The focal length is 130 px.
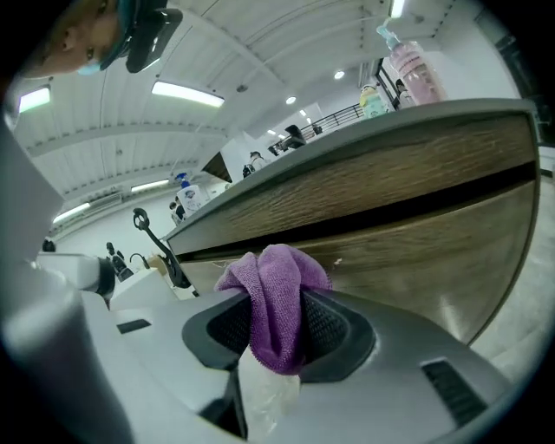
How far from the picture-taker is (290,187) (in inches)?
4.65

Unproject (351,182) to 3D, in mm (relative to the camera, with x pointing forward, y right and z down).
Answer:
(95, 58, -31)

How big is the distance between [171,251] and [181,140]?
139.29 inches

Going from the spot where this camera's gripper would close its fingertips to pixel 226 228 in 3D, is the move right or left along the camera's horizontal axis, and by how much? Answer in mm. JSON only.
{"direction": "left", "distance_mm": 66}

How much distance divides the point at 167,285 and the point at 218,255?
1.539 m

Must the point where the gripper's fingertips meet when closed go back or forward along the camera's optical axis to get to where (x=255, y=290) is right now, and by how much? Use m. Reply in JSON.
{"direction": "back", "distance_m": 0.028}

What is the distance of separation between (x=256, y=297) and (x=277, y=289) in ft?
0.049

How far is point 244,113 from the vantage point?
260.9 cm

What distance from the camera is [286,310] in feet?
0.263

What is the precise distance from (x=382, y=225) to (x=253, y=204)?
0.131m

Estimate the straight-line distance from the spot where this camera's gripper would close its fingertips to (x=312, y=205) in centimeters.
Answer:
7.8

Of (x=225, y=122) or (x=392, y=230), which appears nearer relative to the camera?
(x=392, y=230)

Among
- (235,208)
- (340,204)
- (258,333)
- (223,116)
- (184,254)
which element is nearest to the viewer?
(258,333)

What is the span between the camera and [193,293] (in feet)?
4.299

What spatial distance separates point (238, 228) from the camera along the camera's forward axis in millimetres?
166

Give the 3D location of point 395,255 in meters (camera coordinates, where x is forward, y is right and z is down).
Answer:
(0.100, 0.112, 0.033)

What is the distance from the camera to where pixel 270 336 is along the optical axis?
8.0 centimetres

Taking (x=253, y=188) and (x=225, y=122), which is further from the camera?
(x=225, y=122)

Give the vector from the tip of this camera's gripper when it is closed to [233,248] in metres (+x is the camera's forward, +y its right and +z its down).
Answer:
(0.108, -0.069, -0.007)

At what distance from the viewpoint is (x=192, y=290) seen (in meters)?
1.512

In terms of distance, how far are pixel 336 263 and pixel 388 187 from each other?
8.9cm

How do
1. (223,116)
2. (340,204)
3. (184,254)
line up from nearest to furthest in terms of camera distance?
(340,204)
(184,254)
(223,116)

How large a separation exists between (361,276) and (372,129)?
5.40 inches

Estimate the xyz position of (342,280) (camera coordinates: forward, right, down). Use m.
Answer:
(0.135, 0.072, 0.068)

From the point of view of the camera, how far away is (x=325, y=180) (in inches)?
4.06

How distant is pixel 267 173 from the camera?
11.7cm

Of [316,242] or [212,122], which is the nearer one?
[316,242]
